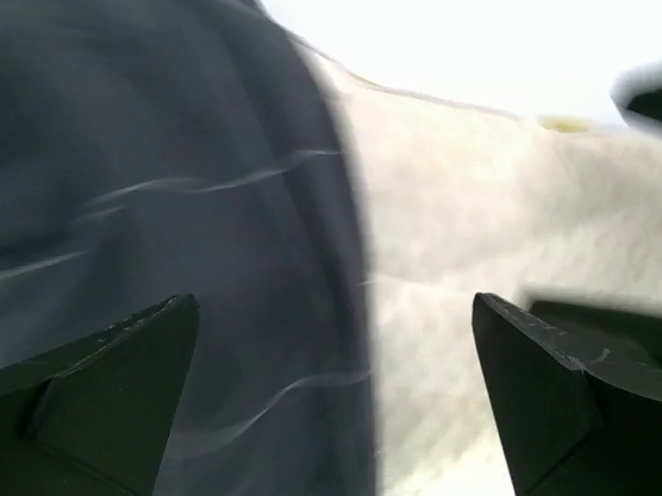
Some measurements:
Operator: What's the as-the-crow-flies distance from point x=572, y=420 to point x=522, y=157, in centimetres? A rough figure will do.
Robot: about 20 cm
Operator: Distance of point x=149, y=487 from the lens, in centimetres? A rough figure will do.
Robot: about 12 cm
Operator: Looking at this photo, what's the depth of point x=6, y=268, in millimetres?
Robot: about 215 mm
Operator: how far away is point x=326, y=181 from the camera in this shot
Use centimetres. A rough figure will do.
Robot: about 24 cm
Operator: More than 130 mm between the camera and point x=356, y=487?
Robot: yes
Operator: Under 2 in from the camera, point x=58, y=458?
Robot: no
